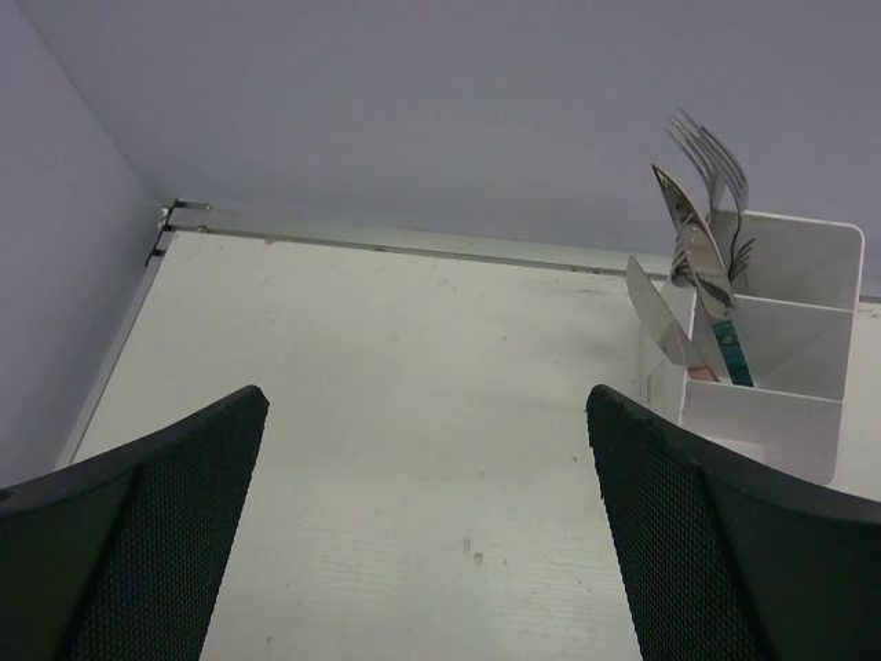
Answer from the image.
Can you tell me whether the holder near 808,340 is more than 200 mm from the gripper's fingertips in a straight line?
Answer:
Yes
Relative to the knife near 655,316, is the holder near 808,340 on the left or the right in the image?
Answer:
Right
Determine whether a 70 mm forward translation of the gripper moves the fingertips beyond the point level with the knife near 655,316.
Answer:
No
